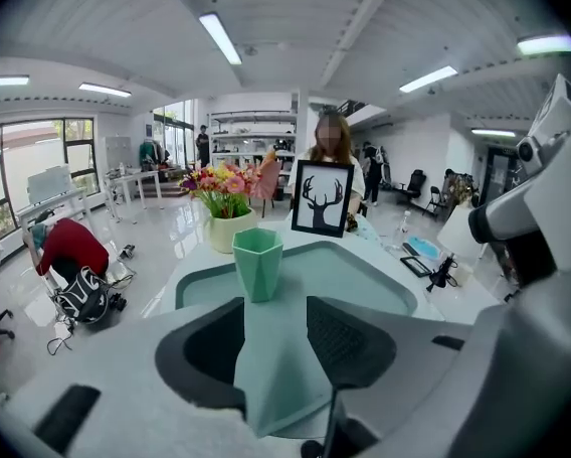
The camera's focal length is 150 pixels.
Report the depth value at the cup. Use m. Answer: About 0.17 m.
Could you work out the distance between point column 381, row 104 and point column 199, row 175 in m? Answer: About 5.03 m.
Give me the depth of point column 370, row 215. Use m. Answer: About 2.96 m.
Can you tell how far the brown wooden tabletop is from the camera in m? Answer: I can't spot any brown wooden tabletop.
